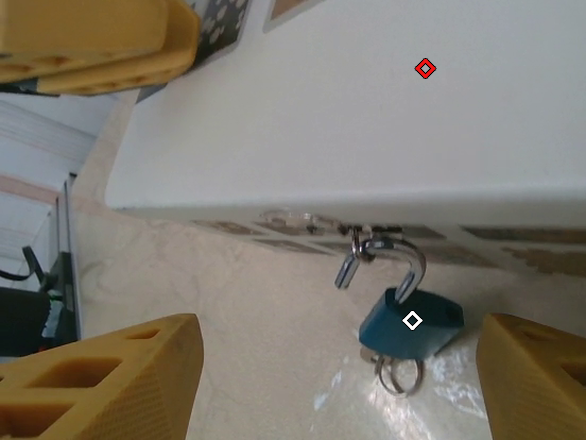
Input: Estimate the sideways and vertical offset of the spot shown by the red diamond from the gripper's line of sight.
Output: Right by 1 inch, then up by 2 inches.
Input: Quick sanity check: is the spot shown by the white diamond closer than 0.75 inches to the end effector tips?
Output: Nope.
